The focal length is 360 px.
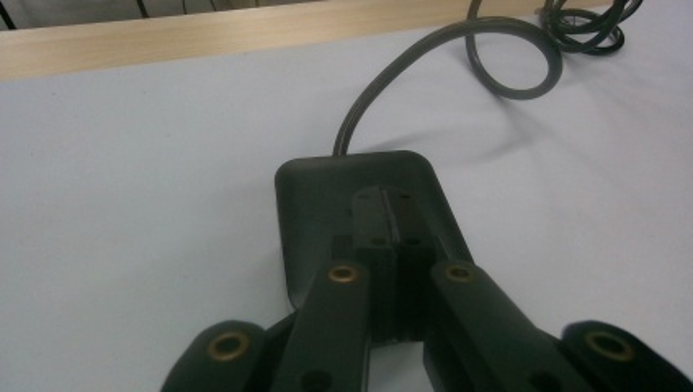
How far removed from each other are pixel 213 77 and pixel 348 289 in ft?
0.706

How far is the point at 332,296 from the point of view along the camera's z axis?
0.065 metres

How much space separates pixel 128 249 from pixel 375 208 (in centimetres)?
13.2

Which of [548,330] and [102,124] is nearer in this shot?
[548,330]

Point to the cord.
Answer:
(389, 72)

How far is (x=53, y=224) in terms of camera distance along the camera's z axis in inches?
6.54

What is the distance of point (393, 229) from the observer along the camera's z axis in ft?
0.272

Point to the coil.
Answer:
(589,20)

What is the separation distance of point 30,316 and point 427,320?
16.1 centimetres

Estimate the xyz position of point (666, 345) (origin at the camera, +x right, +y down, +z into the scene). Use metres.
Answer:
(0.150, 0.070, 0.166)

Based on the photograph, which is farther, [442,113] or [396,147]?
[442,113]

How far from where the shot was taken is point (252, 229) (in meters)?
0.176

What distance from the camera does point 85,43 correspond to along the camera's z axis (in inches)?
10.89

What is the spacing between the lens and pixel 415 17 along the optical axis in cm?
34.8

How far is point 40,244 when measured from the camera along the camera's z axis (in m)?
0.160

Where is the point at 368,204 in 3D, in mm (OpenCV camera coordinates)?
(6, 2, 94)

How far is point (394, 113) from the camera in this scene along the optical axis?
0.237 meters

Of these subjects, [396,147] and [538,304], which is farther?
[396,147]

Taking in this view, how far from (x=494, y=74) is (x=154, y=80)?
24.6 centimetres
